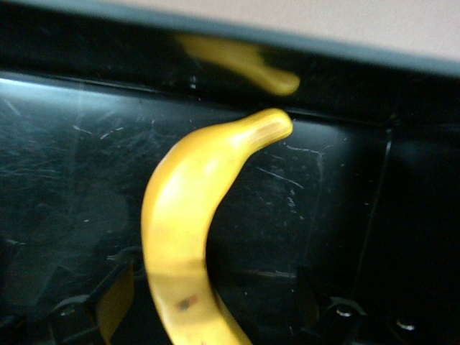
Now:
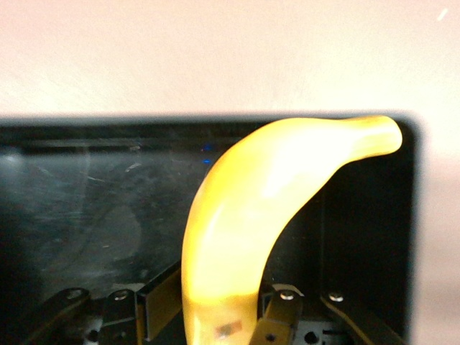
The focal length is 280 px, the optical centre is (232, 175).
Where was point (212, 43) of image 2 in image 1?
out of view
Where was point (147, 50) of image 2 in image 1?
out of view
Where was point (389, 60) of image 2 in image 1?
out of view
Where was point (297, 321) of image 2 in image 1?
on the gripper
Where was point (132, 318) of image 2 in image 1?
on the gripper
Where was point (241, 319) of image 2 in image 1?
moved
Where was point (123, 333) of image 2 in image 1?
on the gripper
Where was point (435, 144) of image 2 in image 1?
out of view
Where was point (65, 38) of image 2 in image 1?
out of view
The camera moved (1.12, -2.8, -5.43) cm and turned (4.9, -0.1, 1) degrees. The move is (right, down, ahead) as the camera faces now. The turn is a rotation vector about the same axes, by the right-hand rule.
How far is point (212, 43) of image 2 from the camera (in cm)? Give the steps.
Same point in image 1: out of view, so can't triangulate
Estimated depth ≈ 21.1 cm
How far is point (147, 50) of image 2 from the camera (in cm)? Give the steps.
Same point in image 1: out of view, so can't triangulate
Estimated depth ≈ 20.9 cm
